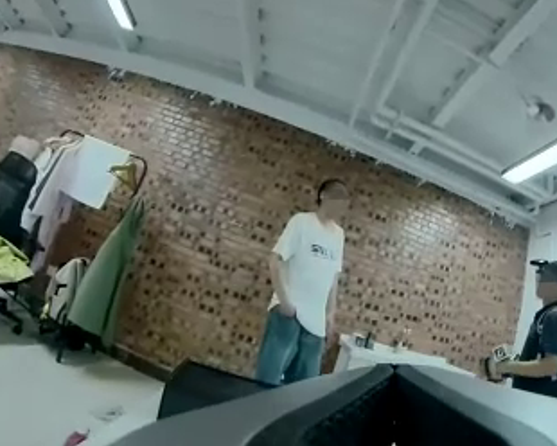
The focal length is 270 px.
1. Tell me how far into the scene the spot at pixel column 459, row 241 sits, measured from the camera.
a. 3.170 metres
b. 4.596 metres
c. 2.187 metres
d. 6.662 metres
c
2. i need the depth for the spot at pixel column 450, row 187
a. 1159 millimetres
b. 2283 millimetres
b
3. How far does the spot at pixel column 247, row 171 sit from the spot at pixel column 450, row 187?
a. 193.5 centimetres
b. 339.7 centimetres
a
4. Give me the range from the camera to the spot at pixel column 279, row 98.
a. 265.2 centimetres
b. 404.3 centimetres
a
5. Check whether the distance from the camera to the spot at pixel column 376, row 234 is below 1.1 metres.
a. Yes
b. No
b
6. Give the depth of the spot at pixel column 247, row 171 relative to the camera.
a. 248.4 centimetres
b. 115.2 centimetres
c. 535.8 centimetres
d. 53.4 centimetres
a
